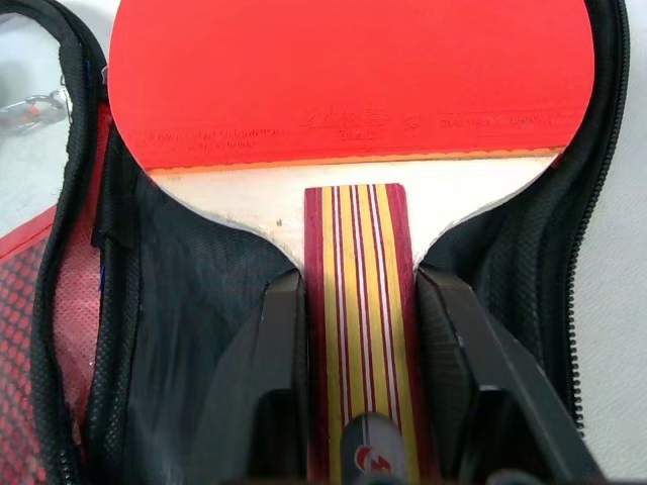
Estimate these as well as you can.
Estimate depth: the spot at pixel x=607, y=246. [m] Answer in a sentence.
The spot at pixel x=607, y=246 is at a depth of 0.108m.

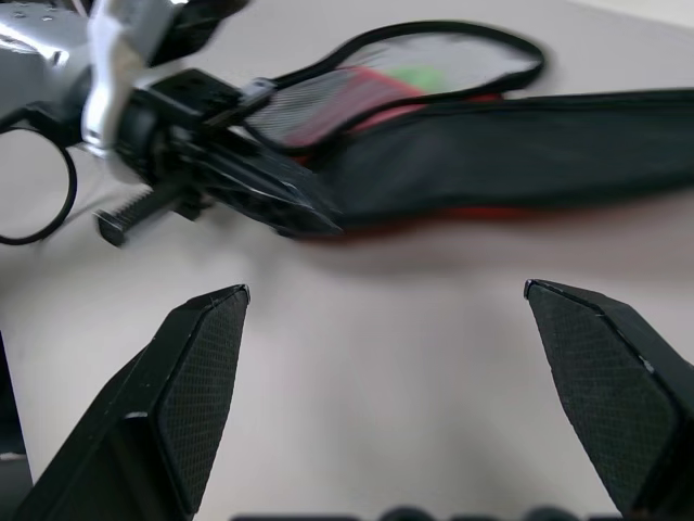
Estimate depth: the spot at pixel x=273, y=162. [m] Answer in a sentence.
The spot at pixel x=273, y=162 is at a depth of 0.206m.

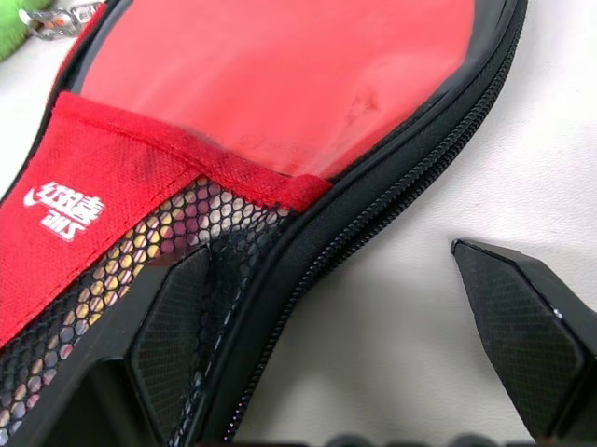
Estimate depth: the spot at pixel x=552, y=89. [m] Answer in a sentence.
The spot at pixel x=552, y=89 is at a depth of 0.112m.

